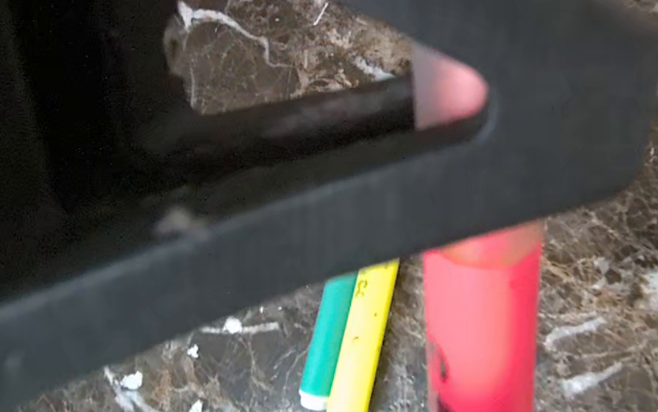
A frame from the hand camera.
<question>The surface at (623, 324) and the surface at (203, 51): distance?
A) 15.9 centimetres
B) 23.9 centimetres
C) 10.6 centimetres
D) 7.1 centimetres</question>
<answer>B) 23.9 centimetres</answer>
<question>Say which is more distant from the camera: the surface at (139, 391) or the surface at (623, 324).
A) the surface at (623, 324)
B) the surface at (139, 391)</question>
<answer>B) the surface at (139, 391)</answer>
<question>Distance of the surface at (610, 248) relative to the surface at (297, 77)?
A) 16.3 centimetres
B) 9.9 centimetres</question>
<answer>A) 16.3 centimetres</answer>
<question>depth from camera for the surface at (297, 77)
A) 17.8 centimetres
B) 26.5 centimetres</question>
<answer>B) 26.5 centimetres</answer>
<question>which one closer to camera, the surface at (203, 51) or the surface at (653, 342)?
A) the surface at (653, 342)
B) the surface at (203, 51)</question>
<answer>A) the surface at (653, 342)</answer>
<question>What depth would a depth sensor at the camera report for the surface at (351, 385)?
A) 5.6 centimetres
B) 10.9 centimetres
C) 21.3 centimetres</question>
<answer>C) 21.3 centimetres</answer>
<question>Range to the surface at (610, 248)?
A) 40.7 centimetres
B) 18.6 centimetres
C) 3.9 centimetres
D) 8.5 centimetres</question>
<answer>B) 18.6 centimetres</answer>
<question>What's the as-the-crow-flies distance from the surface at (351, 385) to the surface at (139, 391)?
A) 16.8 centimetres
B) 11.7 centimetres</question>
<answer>B) 11.7 centimetres</answer>
